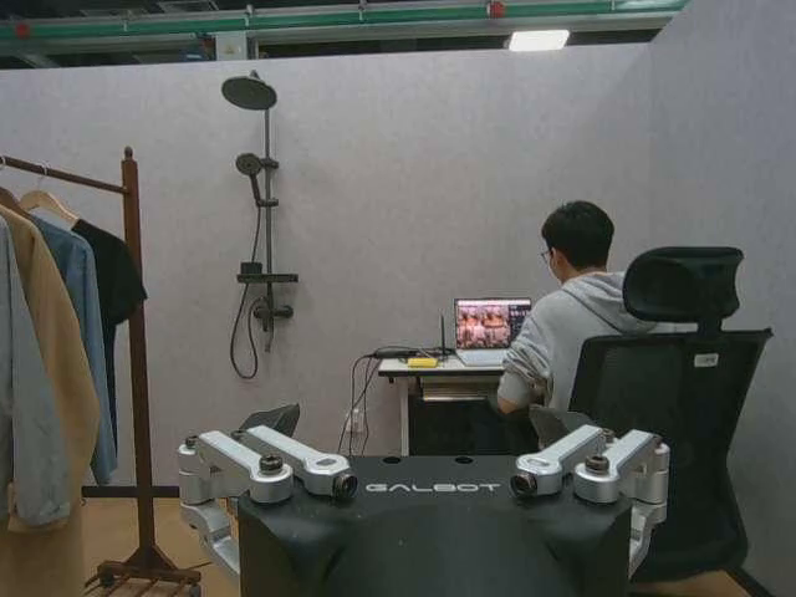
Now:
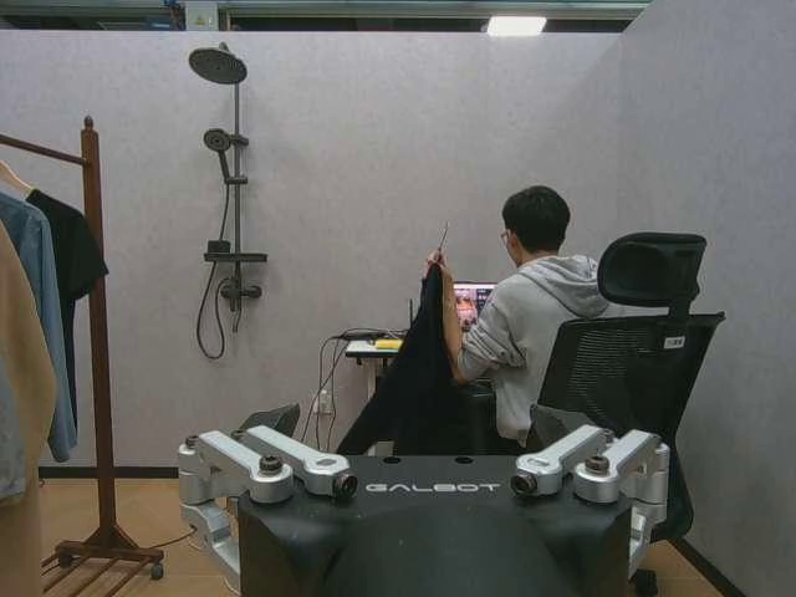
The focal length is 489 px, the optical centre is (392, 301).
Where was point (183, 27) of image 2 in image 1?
[214, 57]
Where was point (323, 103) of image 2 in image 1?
[351, 125]
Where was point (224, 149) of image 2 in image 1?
[255, 173]
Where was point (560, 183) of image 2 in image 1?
[592, 195]
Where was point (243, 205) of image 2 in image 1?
[274, 227]
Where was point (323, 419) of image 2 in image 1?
[356, 438]
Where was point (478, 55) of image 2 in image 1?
[503, 71]
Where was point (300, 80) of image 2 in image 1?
[328, 103]
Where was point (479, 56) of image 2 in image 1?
[504, 72]
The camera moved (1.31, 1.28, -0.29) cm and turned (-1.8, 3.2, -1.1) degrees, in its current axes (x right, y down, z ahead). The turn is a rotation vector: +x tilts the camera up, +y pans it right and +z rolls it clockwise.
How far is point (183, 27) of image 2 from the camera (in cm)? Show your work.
Match in image 1: (214, 57)
Lens distortion: small
Without the rotation = (214, 57) rotated by (1.8, -3.2, 1.1) degrees = (184, 28)
Shift in x = 184 - 183 = 1 px, too small to triangulate
Depth by eye ≈ 379.2 cm
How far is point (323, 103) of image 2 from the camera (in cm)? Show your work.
Match in image 1: (351, 125)
Lens distortion: small
Without the rotation = (351, 125) rotated by (1.8, -3.2, 1.1) degrees = (326, 105)
Shift in x = 326 - 323 = 3 px, too small to triangulate
Depth by eye ≈ 231.3 cm
